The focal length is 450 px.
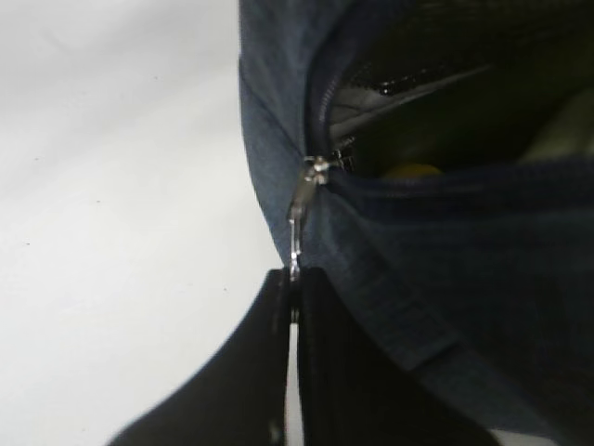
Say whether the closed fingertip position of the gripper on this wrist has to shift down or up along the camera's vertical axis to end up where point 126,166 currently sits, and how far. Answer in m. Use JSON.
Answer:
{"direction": "up", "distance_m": 0.048}

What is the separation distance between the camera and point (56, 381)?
193 millimetres

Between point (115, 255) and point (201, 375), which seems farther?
point (115, 255)

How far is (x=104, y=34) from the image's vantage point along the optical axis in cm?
33.2

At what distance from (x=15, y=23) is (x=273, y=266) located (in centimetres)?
29.0

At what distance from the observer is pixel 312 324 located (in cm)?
8.9

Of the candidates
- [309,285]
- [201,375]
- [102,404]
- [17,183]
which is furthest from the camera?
[17,183]

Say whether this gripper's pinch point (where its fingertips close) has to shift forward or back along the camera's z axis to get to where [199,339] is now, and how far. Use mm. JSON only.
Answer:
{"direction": "forward", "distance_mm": 80}

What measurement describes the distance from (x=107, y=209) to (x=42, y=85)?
0.122 m

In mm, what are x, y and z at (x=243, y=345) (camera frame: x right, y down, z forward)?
(-10, 25, 82)

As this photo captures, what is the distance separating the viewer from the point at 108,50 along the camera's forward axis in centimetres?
32.2

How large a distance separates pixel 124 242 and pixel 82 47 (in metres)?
0.172

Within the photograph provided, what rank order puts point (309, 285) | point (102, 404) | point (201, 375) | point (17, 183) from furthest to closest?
point (17, 183) → point (102, 404) → point (309, 285) → point (201, 375)

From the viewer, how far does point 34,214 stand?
9.70 inches

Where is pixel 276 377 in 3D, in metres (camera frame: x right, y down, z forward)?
(-0.004, 0.027, 0.072)

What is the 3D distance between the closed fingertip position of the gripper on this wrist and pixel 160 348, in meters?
0.105

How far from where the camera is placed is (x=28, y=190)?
25.6 cm

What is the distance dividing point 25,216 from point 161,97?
0.106 metres

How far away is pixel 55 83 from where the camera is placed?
0.306m

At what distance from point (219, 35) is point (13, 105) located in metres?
0.143

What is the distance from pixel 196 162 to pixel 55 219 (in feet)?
0.261

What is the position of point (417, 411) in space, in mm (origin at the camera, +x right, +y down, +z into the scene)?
(16, 28, 63)

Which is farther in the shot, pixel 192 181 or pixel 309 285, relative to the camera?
pixel 192 181

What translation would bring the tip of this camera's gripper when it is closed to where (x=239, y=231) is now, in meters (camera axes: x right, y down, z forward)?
(-0.029, -0.012, 0.111)

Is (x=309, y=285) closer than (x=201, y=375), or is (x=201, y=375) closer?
(x=201, y=375)

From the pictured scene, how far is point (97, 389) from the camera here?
0.191 meters

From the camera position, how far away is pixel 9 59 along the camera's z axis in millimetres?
324
